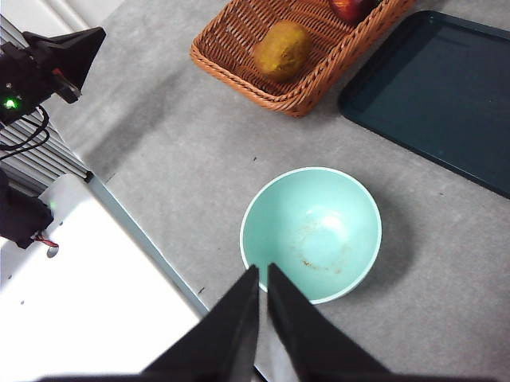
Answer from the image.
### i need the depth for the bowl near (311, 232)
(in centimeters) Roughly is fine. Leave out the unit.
35

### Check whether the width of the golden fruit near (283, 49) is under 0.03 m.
no

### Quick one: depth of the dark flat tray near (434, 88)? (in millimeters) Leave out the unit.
372

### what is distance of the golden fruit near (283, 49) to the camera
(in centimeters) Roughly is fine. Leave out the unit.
40

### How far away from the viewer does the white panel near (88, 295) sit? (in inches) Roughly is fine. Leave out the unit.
16

